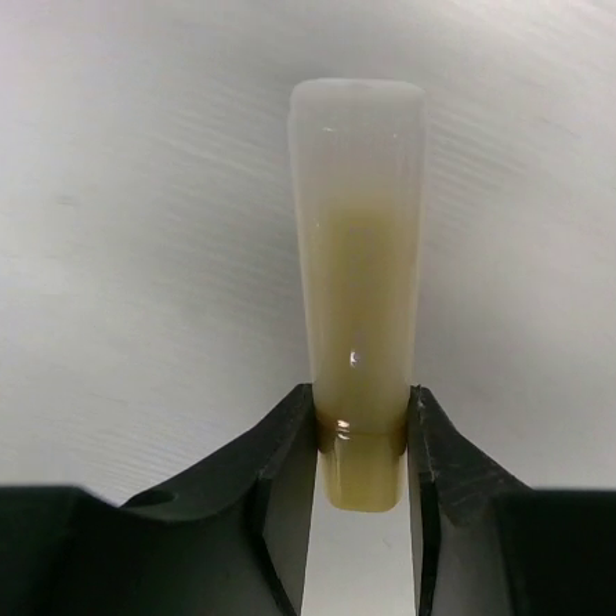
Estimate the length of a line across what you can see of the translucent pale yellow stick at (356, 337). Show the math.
Real size: about 11.4 cm
Opposite edges: (356, 80), (356, 508)
Size in the image = 508 - 80 = 428 px
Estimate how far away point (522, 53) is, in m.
0.141
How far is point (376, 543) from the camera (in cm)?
25.1
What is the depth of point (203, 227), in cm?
16.5
